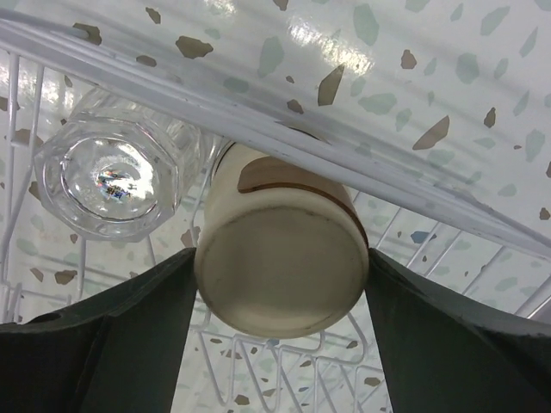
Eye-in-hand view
**Question:** What distance separates the beige cup at <281, 254> from the camera in meters? No need to be exact. Just the number.
**Answer:** 0.12

